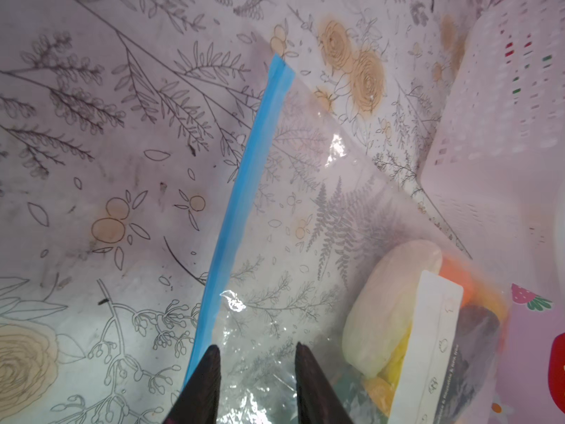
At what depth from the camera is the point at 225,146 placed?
0.131 m

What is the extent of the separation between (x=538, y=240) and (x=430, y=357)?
0.136m

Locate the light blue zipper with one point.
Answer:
[242,205]

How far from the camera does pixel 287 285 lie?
0.173m

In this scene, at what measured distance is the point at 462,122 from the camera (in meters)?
0.243

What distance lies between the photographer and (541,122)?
18.6 cm

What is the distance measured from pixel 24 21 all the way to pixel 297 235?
6.30 inches

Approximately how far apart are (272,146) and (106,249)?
0.104 m

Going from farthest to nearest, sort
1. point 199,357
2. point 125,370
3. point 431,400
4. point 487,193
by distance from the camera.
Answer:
point 487,193 > point 431,400 > point 199,357 > point 125,370

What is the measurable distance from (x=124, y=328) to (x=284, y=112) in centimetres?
14.4

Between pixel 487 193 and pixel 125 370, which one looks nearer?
pixel 125 370

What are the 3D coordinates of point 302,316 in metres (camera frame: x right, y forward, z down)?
(0.014, 0.186, 0.077)

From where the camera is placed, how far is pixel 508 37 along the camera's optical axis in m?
0.244

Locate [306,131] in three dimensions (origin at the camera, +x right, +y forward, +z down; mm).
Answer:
(15, 166, -50)

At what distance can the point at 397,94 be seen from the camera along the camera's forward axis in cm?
22.7

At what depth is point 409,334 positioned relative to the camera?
164mm

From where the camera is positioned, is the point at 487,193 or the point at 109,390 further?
the point at 487,193

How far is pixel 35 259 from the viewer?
0.281 ft
